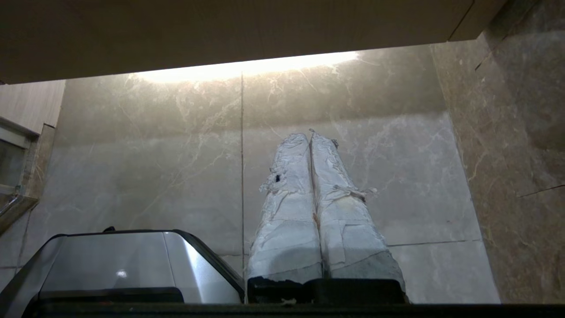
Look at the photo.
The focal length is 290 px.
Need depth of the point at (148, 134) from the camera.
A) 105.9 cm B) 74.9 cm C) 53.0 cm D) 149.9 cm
B) 74.9 cm
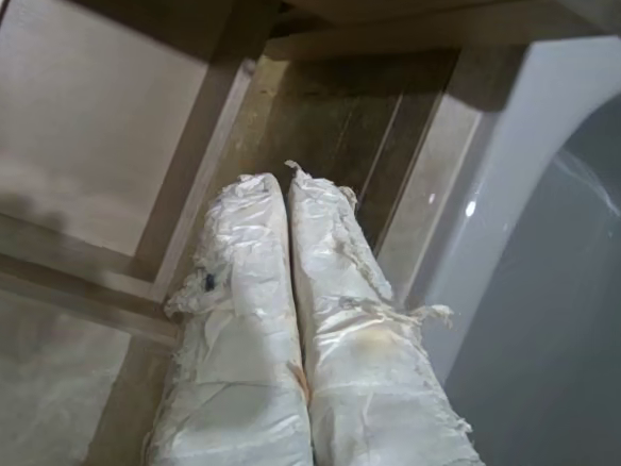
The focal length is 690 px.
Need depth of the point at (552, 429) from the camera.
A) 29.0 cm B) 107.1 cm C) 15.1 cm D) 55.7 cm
B) 107.1 cm
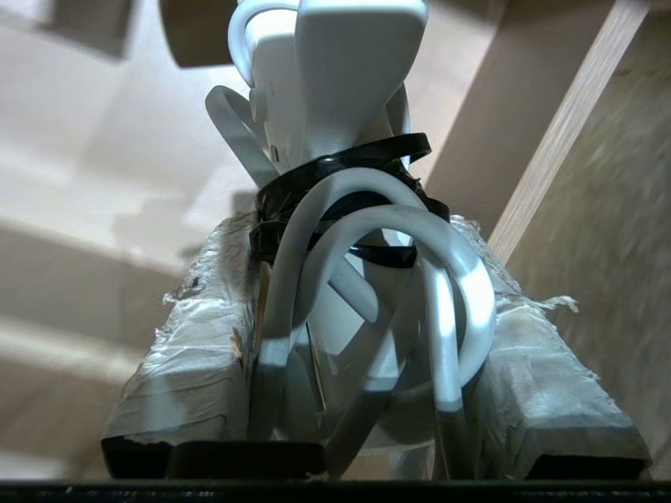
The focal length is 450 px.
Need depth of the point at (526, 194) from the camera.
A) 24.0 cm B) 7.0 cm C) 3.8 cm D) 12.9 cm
A) 24.0 cm
